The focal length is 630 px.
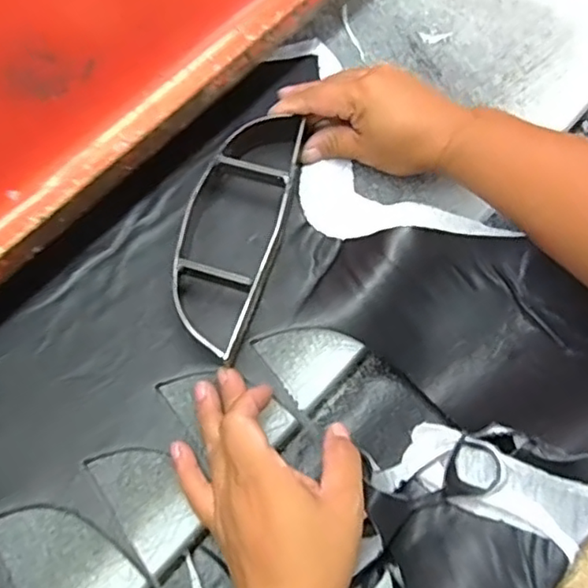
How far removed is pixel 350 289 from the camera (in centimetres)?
43.8

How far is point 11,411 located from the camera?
16.09 inches

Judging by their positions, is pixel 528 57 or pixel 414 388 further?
pixel 528 57

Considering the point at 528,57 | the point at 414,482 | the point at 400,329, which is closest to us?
the point at 414,482

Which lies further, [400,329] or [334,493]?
[400,329]

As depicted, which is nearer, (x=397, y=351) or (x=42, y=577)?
(x=42, y=577)

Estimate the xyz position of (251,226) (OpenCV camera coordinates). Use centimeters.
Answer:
(-3.2, -5.0, 46.8)

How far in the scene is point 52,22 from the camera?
0.332 metres

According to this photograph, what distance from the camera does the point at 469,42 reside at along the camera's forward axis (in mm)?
544

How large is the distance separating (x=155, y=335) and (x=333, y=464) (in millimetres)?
154

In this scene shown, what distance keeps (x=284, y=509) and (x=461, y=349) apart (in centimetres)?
18.8

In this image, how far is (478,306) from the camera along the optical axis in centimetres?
45.8

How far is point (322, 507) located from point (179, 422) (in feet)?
0.389

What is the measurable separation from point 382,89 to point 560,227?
15.1 centimetres

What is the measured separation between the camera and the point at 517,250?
0.474 m

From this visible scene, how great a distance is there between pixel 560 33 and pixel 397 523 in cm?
43.9

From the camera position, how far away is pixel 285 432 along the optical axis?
412 mm

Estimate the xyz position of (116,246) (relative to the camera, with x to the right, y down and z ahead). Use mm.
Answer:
(-130, -35, 460)

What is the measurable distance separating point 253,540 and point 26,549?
0.490 ft

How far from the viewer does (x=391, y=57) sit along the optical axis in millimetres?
536

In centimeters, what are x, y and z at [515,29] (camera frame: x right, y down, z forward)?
(19.4, -23.3, 55.3)

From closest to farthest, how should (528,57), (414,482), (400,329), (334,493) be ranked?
(334,493), (414,482), (400,329), (528,57)

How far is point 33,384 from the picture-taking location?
1.366 ft
